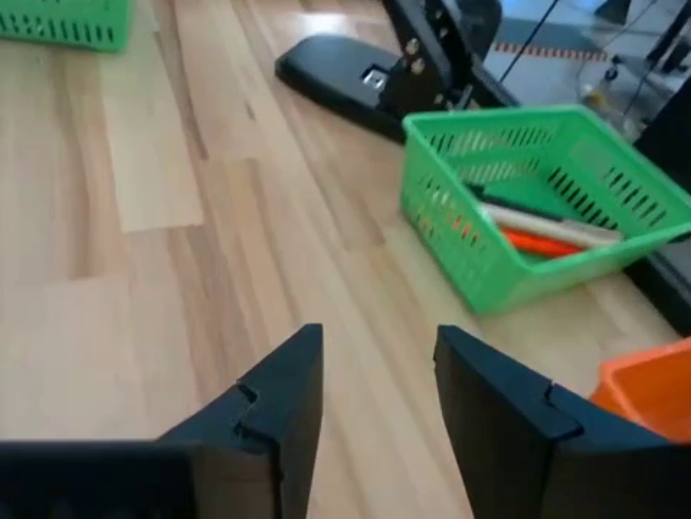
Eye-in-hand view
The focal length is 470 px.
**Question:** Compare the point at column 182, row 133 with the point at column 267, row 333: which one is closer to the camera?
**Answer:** point at column 267, row 333

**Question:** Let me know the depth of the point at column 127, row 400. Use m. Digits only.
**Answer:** 0.180

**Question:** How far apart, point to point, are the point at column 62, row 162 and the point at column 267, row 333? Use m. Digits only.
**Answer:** 0.150

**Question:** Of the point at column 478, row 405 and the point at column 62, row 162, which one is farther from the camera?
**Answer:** point at column 62, row 162

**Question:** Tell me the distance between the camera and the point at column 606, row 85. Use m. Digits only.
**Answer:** 2.701

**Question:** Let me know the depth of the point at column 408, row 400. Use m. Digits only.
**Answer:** 0.210

